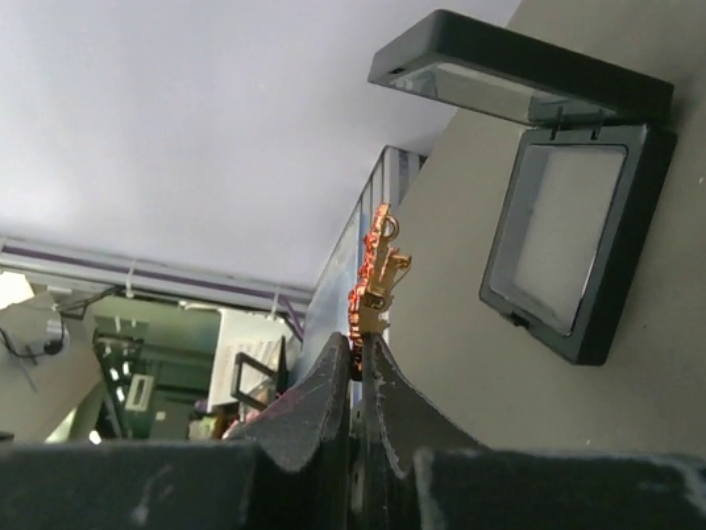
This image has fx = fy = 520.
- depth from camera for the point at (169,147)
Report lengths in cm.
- 45.8 cm
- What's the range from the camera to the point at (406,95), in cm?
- 38.6 cm
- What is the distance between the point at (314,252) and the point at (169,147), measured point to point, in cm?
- 20.1 cm
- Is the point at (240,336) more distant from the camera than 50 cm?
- yes
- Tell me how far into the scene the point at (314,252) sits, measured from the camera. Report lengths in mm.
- 595 mm
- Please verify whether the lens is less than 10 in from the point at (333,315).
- no
